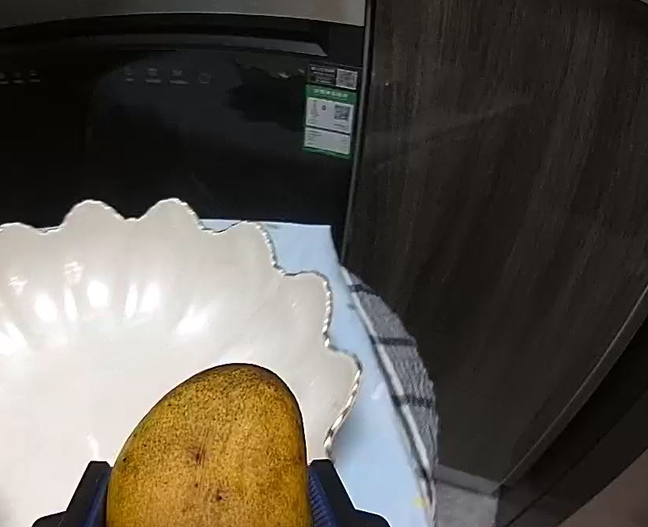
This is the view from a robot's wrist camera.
Guess how far the cabinets near <517, 194> is from the lens. [centimetres] It's 41.5 cm away.
Does the gap between the lens and the spot at pixel <477, 370> exceed 120 cm? Reply YES or NO. NO
The spot at pixel <201, 236> is it farther from camera than the spot at pixel <32, 60>? Reply YES or NO. NO
I'm trying to tell which is farther from the camera, the spot at pixel <211, 64> or the spot at pixel <209, 346>. I think the spot at pixel <211, 64>.
What depth would a depth sensor at the camera report for the spot at pixel <340, 210> in centimetres? Roughly 47.9 cm from the viewpoint.
is the spot at pixel <61, 59> closer than 80 cm to the camera
Reply YES or NO. YES
Could you tell me how far apart the cabinets near <517, 194> and the spot at pixel <32, 60> really are in centimetres? Around 51.2 cm, point to point.
